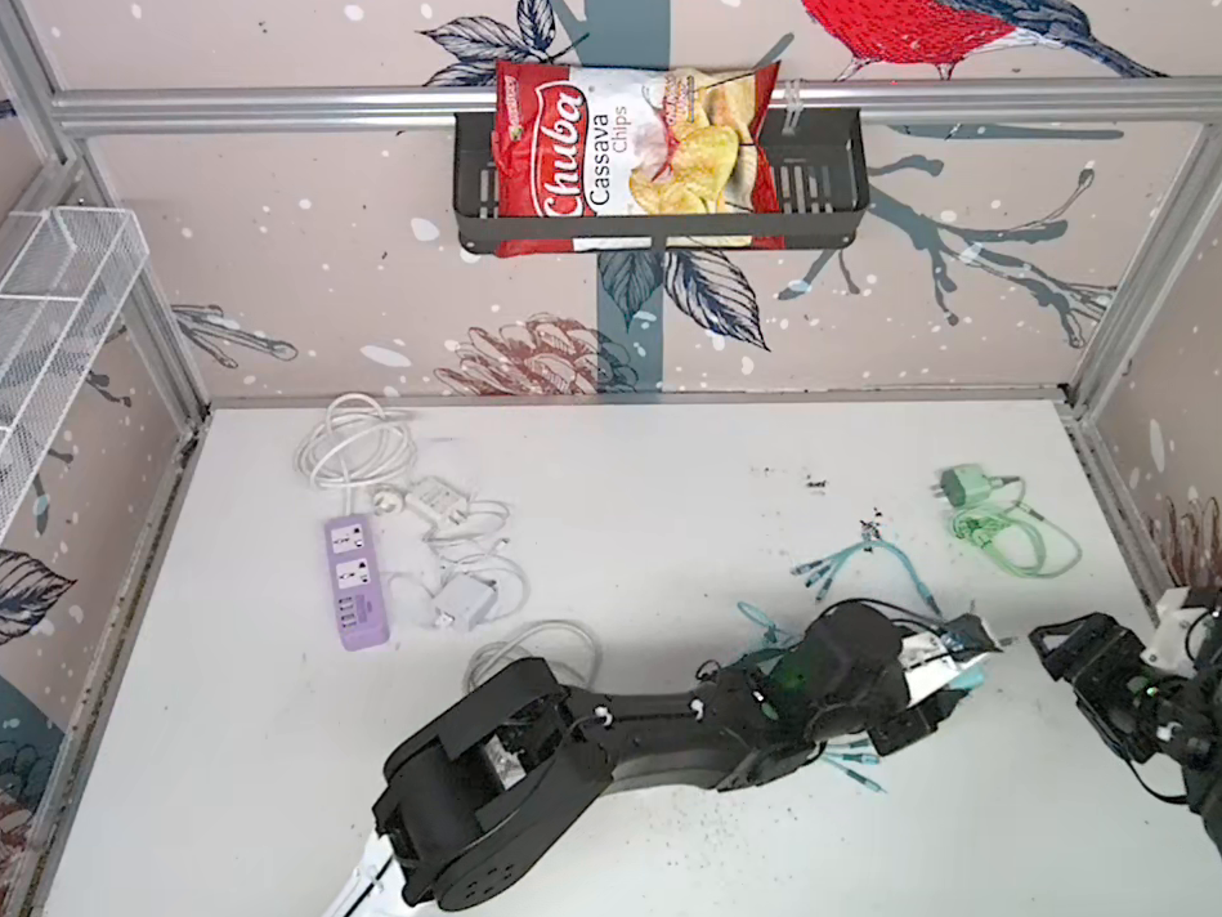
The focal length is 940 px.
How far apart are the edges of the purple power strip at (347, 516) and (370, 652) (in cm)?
16.9
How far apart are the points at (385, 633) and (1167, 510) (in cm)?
92.6
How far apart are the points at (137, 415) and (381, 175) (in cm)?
43.7
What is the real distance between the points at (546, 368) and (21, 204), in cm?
62.2
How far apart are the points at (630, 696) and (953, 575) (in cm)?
59.7
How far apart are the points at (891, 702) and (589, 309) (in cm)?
66.1
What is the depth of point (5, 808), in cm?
89.5
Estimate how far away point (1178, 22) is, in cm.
92.2
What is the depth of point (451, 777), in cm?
54.2
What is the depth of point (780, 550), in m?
1.093
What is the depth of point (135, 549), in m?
1.153
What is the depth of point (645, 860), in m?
0.868
